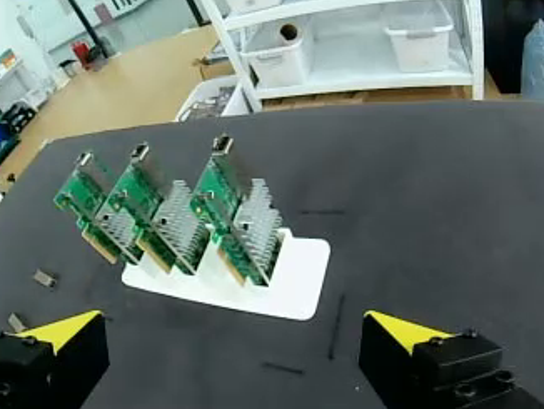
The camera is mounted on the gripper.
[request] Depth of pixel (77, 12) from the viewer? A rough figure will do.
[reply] 3067 millimetres
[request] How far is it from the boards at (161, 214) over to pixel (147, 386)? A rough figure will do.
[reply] 164 millimetres
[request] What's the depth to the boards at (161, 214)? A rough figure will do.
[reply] 275 millimetres
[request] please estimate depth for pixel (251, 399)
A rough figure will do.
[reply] 251 millimetres
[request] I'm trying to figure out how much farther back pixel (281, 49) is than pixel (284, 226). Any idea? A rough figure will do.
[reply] 1083 millimetres
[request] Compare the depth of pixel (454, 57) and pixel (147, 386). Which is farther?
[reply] pixel (454, 57)
